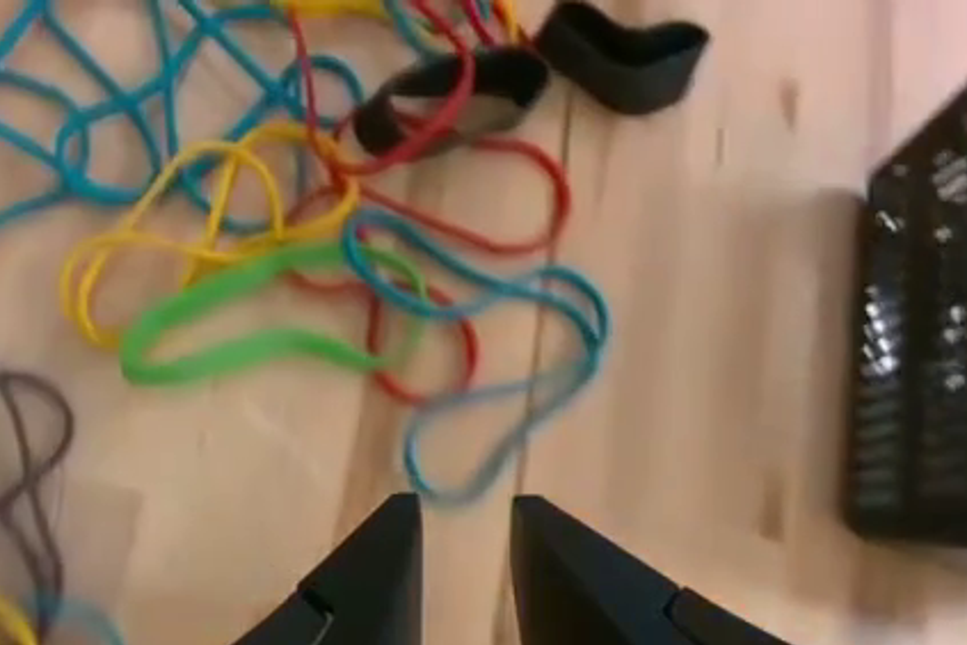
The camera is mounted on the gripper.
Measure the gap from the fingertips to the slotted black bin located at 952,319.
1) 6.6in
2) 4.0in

1

